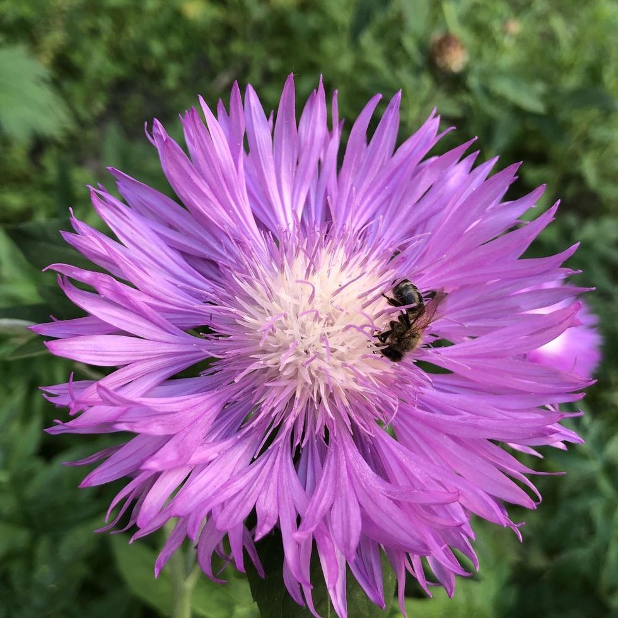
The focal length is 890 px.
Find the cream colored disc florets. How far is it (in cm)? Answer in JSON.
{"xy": [319, 321], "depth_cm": 12.8}
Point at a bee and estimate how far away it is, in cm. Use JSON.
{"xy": [407, 320], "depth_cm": 12.4}
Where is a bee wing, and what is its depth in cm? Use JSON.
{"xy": [429, 311], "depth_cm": 12.6}
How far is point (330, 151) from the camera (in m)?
0.133
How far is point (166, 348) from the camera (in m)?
0.121
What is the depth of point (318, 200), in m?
0.138
